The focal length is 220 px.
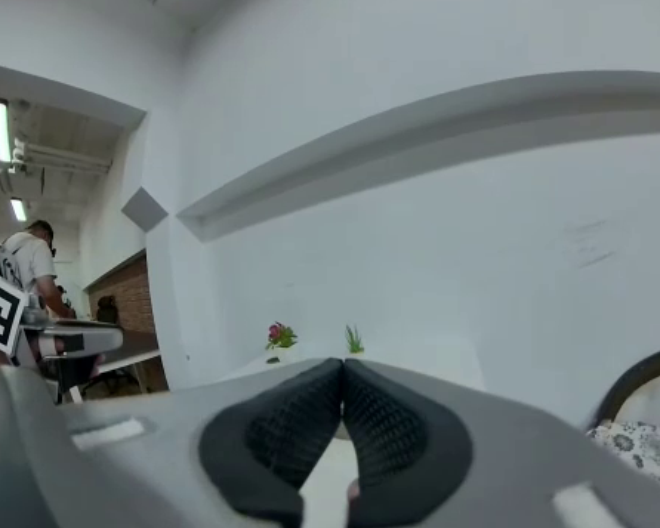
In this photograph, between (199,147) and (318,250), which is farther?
(199,147)

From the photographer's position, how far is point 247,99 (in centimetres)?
78.4

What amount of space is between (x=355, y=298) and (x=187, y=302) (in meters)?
0.891

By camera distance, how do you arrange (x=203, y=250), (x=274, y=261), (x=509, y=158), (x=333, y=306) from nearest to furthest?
(x=509, y=158), (x=333, y=306), (x=274, y=261), (x=203, y=250)

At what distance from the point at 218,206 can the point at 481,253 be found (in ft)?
3.870

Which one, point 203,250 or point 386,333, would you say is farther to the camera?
point 203,250

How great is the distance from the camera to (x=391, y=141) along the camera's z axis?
68.8cm

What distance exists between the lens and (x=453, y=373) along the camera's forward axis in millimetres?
503

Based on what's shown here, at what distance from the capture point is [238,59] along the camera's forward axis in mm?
827

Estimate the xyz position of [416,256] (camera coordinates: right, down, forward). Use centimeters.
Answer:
(27.5, -2.2, 67.8)

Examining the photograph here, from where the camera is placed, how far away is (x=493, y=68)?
0.380m

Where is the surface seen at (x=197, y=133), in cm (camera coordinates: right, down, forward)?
(-69.9, -66.3, 96.3)

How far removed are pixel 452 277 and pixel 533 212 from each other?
0.323 meters

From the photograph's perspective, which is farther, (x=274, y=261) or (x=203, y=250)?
(x=203, y=250)

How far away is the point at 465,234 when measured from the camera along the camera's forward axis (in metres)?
0.604

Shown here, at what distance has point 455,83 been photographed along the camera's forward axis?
1.432 feet

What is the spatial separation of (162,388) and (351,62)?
2.820m

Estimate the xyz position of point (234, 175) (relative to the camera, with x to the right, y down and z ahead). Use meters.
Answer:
(-0.386, -0.350, 0.819)

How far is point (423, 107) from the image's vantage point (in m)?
0.520

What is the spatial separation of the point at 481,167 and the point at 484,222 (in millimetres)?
174

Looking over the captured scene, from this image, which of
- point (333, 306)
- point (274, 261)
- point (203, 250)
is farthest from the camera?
point (203, 250)

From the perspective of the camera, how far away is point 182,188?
1017 millimetres

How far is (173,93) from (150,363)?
2.387m
